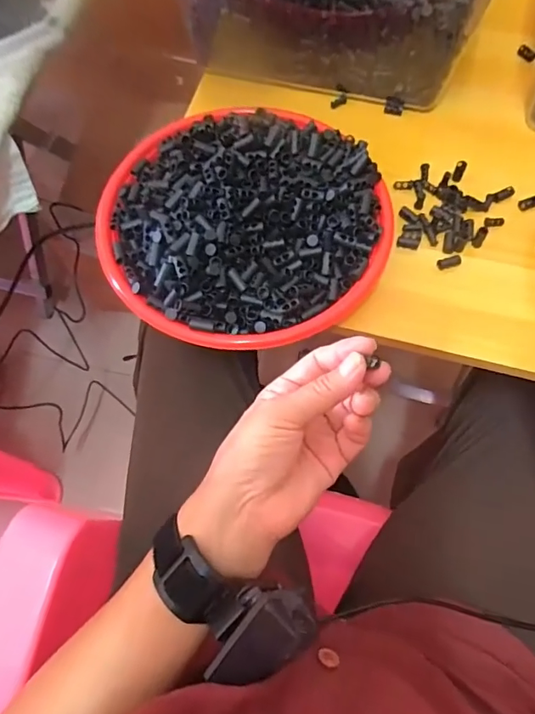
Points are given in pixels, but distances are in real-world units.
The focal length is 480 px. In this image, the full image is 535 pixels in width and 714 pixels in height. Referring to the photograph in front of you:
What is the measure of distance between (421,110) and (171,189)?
273 mm

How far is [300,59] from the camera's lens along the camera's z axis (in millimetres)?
467

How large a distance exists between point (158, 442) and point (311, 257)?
0.211m

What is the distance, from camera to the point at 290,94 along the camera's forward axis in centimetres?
49.1

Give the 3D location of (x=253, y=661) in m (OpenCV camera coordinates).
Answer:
(-0.007, 0.163, 0.258)

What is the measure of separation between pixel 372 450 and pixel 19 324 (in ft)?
2.278

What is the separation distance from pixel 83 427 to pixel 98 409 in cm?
4.3

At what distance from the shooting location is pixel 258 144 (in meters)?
0.395

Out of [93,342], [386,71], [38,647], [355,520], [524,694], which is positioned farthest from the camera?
[93,342]

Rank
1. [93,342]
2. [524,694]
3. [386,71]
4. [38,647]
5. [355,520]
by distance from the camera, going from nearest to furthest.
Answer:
[38,647], [524,694], [386,71], [355,520], [93,342]

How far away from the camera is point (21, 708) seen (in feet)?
0.887

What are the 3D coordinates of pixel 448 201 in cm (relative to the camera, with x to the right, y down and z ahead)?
(16.1, -13.8, 42.9)

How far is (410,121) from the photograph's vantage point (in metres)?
0.478

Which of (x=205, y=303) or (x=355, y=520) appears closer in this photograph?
(x=205, y=303)

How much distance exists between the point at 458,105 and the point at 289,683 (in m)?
0.516

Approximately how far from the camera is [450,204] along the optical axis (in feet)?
1.402

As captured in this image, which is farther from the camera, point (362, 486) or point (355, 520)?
point (362, 486)

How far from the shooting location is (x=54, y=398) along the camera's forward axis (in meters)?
0.926

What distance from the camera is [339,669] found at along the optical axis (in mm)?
281

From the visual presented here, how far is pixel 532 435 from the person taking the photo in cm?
43.9

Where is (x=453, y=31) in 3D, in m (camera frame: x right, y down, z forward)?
(0.156, -0.273, 0.404)

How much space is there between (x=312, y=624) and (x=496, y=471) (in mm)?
275

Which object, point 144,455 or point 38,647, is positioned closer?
point 38,647
